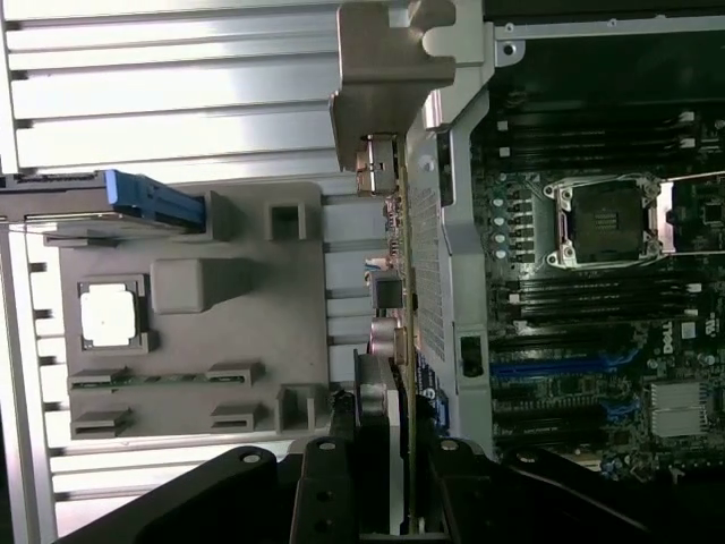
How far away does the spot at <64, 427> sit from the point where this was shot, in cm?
Estimated at 38.2 cm.
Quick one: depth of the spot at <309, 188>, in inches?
Depth: 14.7 in.
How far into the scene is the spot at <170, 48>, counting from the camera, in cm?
That's 36.9 cm.
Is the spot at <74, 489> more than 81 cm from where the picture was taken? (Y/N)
N
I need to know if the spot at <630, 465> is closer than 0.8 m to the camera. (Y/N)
Y
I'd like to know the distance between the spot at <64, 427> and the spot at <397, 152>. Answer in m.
About 0.406 m, straight-line.
